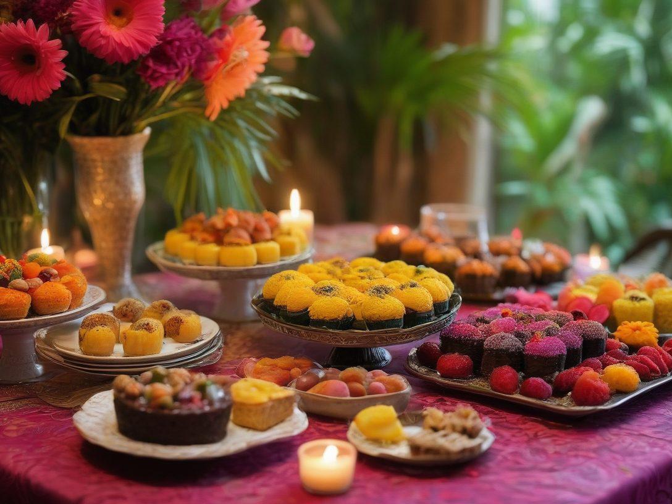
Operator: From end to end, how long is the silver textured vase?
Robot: 0.7 feet
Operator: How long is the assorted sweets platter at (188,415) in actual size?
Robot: 0.8 feet
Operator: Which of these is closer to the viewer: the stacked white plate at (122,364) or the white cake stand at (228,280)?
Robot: the stacked white plate
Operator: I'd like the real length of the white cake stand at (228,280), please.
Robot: 0.7 feet
